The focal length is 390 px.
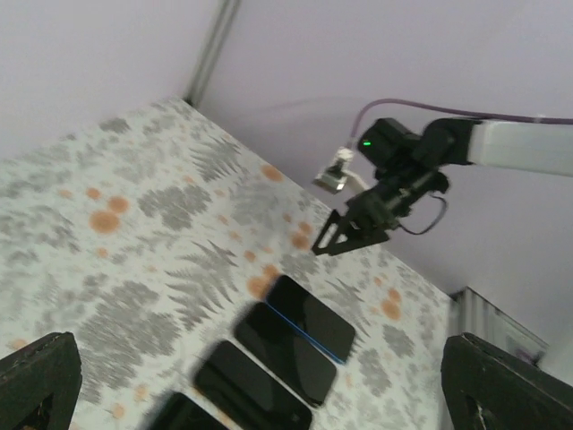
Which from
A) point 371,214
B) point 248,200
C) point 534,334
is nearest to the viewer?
point 371,214

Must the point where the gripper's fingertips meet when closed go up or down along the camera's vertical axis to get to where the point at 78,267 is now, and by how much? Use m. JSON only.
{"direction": "down", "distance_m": 0.030}

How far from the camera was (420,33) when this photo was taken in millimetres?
663

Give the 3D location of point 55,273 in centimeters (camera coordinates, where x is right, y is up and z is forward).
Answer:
(-27.2, -6.9, 43.2)

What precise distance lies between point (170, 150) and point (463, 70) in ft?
1.70

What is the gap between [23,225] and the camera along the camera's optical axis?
0.45m

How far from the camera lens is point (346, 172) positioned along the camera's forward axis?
0.56m

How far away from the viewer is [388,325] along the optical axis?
2.148 ft

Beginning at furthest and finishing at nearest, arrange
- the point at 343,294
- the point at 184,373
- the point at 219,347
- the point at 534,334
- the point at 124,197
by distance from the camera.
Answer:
1. the point at 534,334
2. the point at 343,294
3. the point at 124,197
4. the point at 219,347
5. the point at 184,373

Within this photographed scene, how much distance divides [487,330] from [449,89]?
1.511 feet

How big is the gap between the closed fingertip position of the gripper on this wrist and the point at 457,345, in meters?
0.04

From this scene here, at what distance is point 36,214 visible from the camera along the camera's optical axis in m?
0.47

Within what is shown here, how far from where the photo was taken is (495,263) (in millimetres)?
805

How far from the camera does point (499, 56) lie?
0.64 m

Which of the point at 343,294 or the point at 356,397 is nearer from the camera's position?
the point at 356,397

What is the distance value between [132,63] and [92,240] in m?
0.31

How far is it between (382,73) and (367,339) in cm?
45.9

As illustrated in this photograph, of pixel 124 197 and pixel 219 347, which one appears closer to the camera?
pixel 219 347

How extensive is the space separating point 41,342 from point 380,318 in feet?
2.07

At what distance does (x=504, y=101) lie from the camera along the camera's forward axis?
0.67 m

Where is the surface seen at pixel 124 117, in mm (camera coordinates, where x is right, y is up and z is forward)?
(-296, 178, 684)

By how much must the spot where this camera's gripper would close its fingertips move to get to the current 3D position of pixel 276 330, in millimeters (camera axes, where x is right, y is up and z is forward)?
(-9, -122, 431)

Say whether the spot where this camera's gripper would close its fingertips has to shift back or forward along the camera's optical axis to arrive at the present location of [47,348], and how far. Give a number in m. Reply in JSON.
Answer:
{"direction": "back", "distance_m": 0.017}

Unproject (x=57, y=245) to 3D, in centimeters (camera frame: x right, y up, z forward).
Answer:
(-28.4, -3.8, 45.6)

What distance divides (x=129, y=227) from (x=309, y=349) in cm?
30.2

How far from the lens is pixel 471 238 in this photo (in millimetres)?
799

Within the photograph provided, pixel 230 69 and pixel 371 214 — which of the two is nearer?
pixel 371 214
